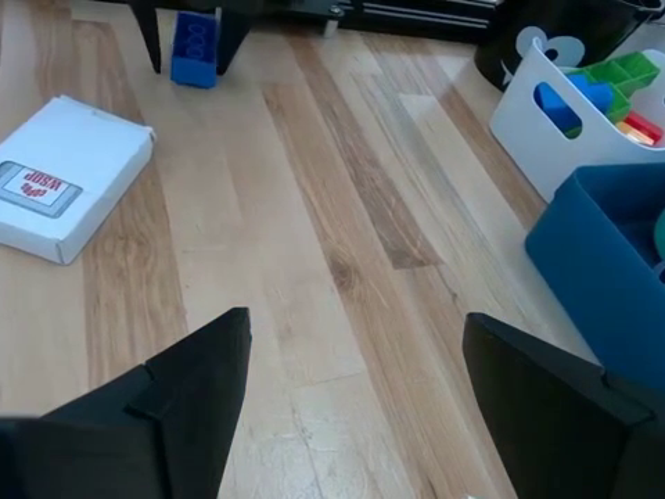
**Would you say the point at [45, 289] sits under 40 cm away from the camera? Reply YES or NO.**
YES

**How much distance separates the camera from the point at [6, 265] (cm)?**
21.3 cm.

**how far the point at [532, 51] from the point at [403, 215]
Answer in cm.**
approx 18.8 cm

